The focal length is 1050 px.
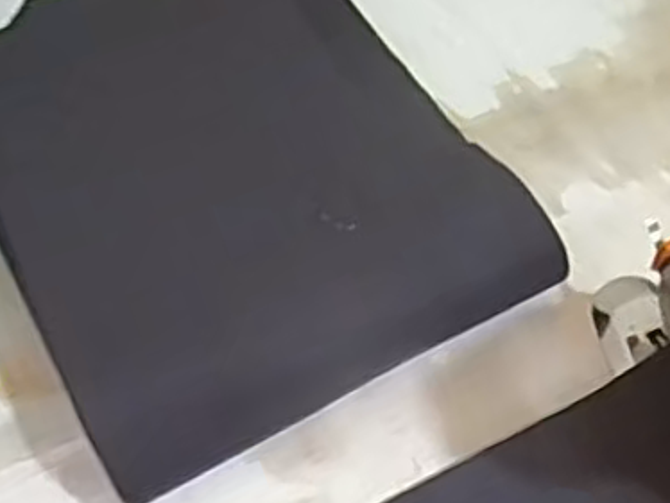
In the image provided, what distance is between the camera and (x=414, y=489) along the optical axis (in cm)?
61.9

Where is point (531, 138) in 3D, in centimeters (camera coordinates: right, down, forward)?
(14.2, -8.2, 75.1)

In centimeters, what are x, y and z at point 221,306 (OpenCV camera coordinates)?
(-6.5, 3.2, 62.2)

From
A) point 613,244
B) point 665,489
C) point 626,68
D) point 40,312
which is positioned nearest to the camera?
point 665,489

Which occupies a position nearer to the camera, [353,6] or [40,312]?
[40,312]

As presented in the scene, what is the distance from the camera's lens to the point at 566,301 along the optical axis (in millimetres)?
682

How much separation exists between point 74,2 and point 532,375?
419 millimetres

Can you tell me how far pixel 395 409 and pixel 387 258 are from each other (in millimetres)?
92

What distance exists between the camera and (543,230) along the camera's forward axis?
2.136ft

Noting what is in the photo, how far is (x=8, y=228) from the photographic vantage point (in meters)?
0.663

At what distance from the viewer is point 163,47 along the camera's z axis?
29.10 inches

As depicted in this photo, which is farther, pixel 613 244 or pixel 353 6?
pixel 353 6

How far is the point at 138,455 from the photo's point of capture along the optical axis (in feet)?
1.954

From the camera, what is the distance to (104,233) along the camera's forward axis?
65.0 centimetres

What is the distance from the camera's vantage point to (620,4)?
0.833 m

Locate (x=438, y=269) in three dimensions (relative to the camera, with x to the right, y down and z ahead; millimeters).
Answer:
(64, 11, 649)

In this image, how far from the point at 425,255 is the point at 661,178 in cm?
20.1

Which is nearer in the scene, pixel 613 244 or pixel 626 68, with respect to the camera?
pixel 613 244

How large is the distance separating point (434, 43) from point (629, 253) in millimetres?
233

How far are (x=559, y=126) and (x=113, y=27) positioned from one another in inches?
12.74

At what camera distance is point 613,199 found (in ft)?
2.365

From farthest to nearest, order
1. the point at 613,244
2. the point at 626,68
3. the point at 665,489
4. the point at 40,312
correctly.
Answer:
1. the point at 626,68
2. the point at 613,244
3. the point at 40,312
4. the point at 665,489

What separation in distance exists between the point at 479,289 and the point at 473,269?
13 mm
